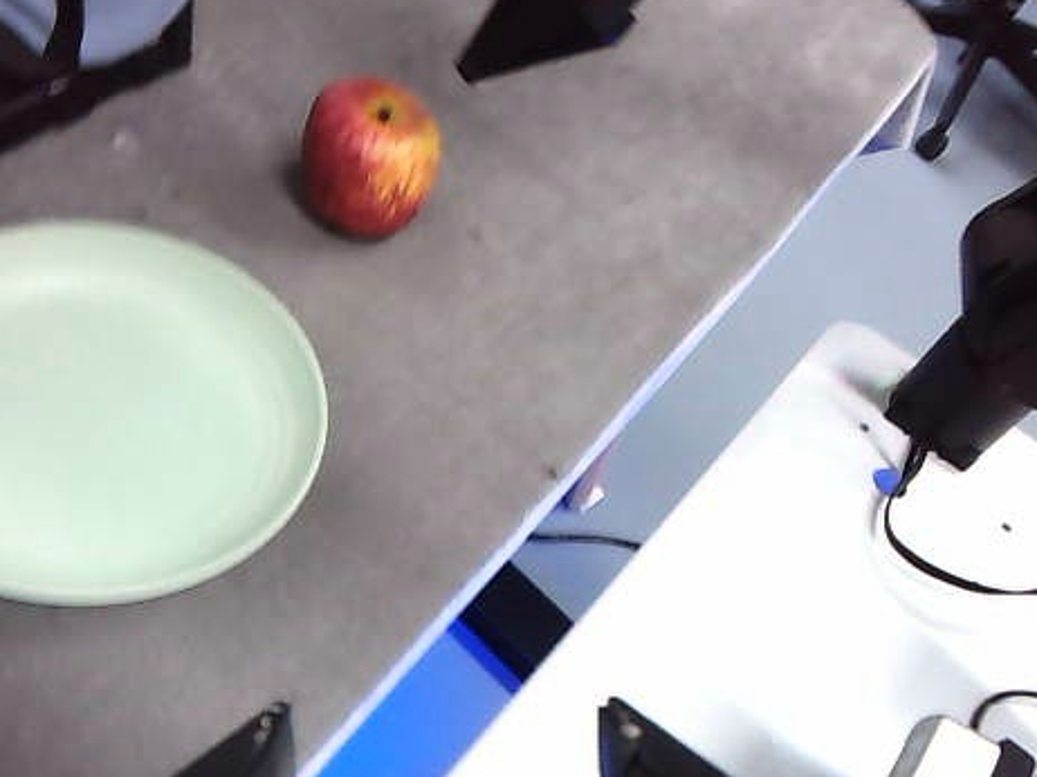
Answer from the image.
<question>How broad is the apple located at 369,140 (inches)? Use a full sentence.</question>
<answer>To grasp the apple located at 369,140, the gripper must open about 2.8 in.</answer>
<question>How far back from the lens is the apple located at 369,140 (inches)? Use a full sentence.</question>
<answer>The distance between the camera and the apple located at 369,140 comes out to 20.3 in.</answer>
